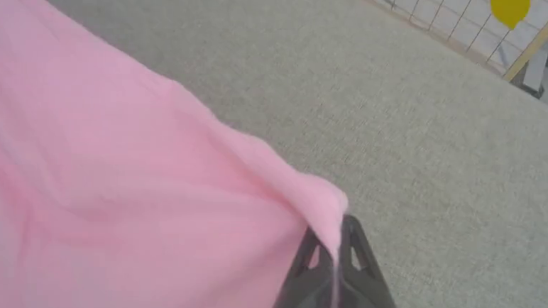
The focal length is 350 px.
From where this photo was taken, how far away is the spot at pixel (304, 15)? The camera depth at the spot at pixel (304, 15) is 11.0 inches.
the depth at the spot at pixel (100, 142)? The distance from the camera to the spot at pixel (100, 142) is 6.9 inches.
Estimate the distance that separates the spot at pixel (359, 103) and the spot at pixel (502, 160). Measured in 3D, the distance from the spot at pixel (359, 103) to the spot at pixel (502, 160) is 4.2 inches.
